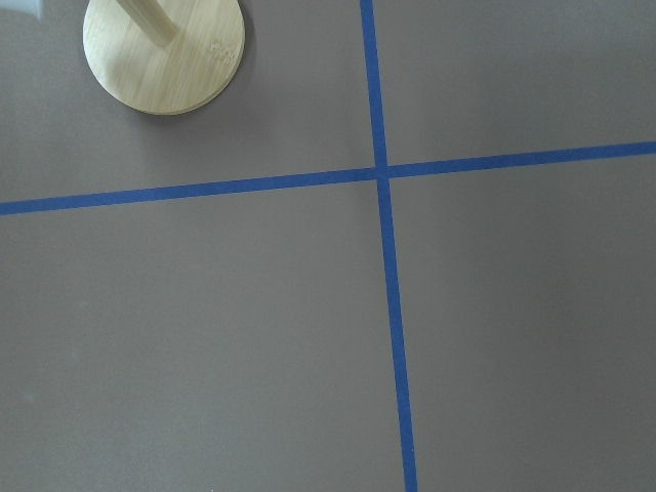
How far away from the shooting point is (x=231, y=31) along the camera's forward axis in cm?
37.4

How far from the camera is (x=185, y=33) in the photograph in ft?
1.227

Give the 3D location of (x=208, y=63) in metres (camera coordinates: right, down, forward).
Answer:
(-0.094, -0.146, 0.374)

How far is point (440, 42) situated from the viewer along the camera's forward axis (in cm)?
38.3

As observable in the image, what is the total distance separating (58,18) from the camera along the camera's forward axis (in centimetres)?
38.8

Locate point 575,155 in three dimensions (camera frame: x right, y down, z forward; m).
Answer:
(0.198, -0.075, 0.381)

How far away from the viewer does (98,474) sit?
0.390 meters

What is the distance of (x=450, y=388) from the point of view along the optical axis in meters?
0.384

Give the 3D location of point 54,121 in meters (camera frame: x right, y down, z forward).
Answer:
(-0.224, -0.104, 0.389)

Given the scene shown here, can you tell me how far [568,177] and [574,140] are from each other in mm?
30

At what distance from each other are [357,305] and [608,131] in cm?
24.5

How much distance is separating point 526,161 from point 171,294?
0.306 metres

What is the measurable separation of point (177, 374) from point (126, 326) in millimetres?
57

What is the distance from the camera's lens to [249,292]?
15.24 inches

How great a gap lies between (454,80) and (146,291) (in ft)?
0.992

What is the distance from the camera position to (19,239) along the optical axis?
390 mm

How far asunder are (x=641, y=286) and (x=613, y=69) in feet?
0.576

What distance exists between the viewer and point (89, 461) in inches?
15.35
